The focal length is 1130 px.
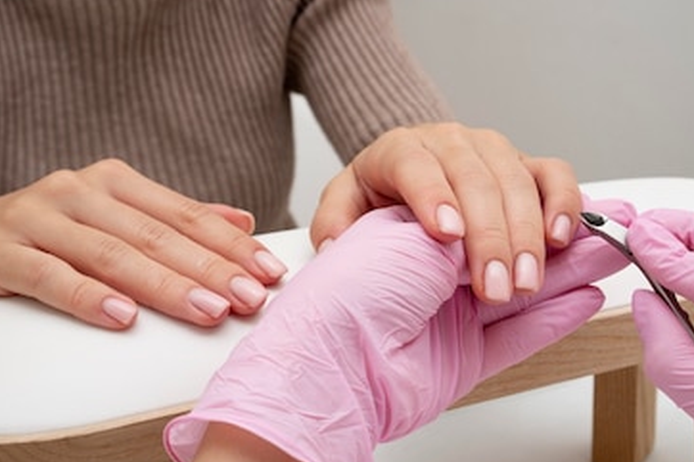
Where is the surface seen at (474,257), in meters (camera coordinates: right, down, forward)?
(0.07, 0.01, 0.59)

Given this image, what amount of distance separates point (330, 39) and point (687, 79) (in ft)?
2.20

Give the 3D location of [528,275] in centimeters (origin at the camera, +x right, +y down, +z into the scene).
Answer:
(9, 2, 58)

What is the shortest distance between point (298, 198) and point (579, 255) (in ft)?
3.46

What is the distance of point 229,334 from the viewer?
0.62 metres

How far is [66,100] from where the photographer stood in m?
1.08

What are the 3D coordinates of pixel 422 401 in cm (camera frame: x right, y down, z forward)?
(4, 9, 59)

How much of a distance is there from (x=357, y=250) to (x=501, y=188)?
0.11m

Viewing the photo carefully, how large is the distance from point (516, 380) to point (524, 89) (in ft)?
4.17

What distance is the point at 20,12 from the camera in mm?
1063

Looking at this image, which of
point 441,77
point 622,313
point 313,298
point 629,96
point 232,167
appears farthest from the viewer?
point 441,77

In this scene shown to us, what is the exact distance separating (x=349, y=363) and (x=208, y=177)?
24.6 inches

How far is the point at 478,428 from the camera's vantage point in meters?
1.02

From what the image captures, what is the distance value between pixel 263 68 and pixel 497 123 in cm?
91

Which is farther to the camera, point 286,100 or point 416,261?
point 286,100

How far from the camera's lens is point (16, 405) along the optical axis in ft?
1.87

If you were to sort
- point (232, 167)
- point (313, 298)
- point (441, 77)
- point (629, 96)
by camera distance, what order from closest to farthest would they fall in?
point (313, 298), point (232, 167), point (629, 96), point (441, 77)

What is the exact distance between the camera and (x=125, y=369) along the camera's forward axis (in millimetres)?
593

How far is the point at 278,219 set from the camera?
49.2 inches

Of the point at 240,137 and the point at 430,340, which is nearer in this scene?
the point at 430,340

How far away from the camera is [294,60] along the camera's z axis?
1.17 m

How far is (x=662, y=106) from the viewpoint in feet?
5.29
